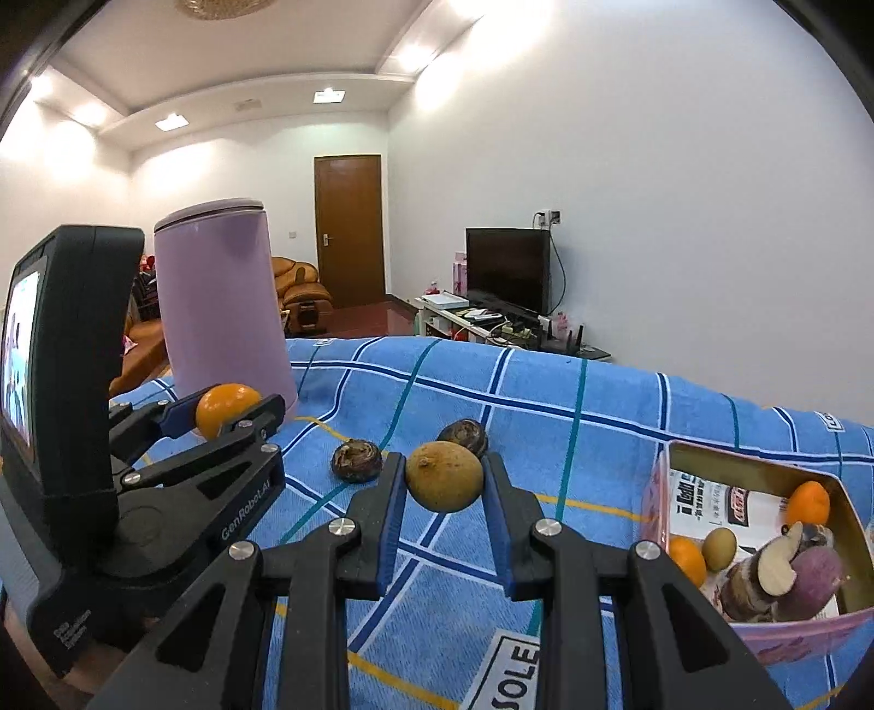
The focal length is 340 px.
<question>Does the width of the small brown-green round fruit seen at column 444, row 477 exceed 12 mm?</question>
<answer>yes</answer>
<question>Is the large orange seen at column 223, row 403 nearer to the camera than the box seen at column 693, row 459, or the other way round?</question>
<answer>large orange</answer>
